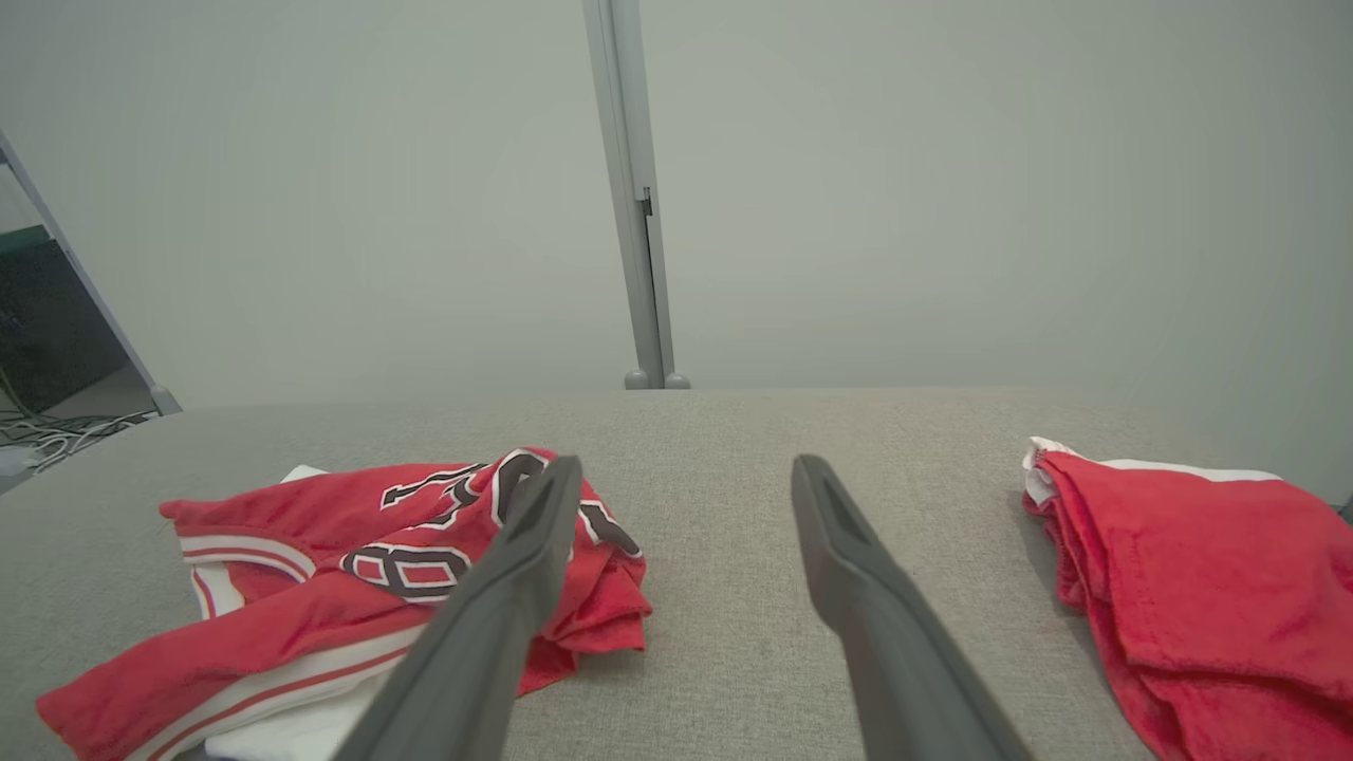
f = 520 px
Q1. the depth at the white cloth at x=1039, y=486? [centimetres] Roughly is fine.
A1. ~28 centimeters.

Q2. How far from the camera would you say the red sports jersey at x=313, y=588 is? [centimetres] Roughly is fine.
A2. ~22 centimeters.

